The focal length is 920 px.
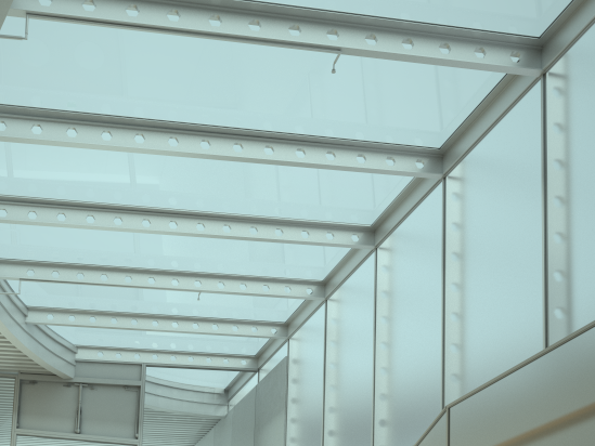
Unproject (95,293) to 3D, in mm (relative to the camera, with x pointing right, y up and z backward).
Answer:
(-2712, -886, -12707)

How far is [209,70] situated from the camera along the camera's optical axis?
8.25 m

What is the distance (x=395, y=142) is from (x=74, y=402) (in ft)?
24.5

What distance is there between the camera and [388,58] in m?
7.88

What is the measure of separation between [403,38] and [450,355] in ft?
8.84

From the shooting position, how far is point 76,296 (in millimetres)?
12754

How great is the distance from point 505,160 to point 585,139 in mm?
1185

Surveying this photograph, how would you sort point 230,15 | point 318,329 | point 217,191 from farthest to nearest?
1. point 318,329
2. point 217,191
3. point 230,15

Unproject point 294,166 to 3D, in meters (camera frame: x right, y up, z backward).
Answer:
(-0.04, 0.49, -9.29)

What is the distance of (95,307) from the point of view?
13.2 meters

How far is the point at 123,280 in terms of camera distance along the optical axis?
11.9 meters

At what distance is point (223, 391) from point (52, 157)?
22.5 feet

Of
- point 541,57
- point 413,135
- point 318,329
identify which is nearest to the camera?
point 541,57

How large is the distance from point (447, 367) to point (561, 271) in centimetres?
184

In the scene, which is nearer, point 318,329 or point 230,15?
point 230,15

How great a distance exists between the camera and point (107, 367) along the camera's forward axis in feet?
48.7

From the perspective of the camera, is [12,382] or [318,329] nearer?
[318,329]

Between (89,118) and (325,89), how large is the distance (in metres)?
2.07

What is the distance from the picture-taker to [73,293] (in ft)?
41.6

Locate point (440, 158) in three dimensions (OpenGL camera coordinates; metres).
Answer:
(1.36, 0.56, -9.76)

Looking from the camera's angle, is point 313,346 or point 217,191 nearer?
point 217,191

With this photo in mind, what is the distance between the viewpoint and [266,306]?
13461 mm

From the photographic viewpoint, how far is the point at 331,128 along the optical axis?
9188 millimetres
